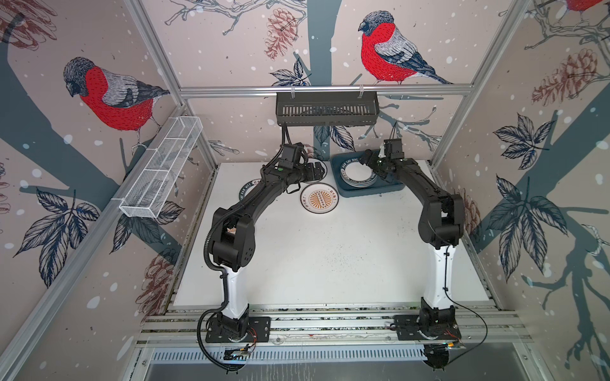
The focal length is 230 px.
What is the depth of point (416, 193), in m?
0.675
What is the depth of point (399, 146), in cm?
81.9
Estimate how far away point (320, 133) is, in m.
1.138
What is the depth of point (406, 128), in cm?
112.1
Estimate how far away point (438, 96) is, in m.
0.990
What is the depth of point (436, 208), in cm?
58.5
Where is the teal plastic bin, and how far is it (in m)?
(381, 186), 1.079 m
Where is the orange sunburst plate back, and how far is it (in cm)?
(316, 198), 107.9 cm
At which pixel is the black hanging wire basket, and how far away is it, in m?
(362, 108), 0.951 m
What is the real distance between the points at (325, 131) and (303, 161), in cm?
38.6
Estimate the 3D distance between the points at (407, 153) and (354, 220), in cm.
48.9
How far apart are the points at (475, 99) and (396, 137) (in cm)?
34.4
